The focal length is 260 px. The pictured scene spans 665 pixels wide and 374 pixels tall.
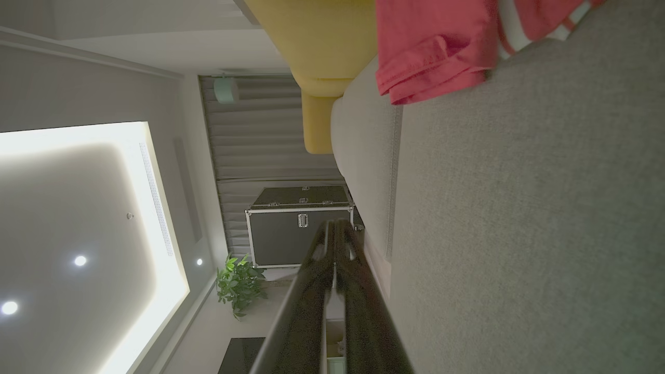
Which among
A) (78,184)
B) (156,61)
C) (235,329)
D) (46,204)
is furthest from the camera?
(235,329)

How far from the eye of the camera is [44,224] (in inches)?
71.01

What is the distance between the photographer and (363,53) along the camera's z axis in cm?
79.0

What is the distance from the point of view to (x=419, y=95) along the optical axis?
0.219m

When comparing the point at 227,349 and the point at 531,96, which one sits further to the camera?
the point at 227,349

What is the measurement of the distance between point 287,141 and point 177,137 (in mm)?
1409

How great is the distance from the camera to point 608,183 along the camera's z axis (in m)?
0.100

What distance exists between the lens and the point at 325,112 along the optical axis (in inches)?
103.88

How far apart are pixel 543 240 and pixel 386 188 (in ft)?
1.544

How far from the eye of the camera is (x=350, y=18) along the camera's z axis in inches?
20.17

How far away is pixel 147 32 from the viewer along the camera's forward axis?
1504mm

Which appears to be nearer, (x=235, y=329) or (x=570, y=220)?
(x=570, y=220)

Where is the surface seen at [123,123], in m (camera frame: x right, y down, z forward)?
(-1.982, -0.793, 2.363)

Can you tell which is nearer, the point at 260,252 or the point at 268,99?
the point at 260,252

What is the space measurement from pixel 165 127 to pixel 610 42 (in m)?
3.732

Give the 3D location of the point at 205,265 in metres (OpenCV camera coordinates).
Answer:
(-1.978, 0.895, 3.958)

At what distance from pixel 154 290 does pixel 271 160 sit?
2.178 metres

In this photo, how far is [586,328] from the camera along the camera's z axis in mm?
110

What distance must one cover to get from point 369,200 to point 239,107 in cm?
330.3

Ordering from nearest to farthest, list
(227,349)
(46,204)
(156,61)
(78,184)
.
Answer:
1. (46,204)
2. (78,184)
3. (156,61)
4. (227,349)

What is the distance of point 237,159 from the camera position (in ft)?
11.993

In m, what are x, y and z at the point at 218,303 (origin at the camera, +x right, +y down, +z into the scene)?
(-1.588, 1.341, 3.550)

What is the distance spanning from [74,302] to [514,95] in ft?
9.973
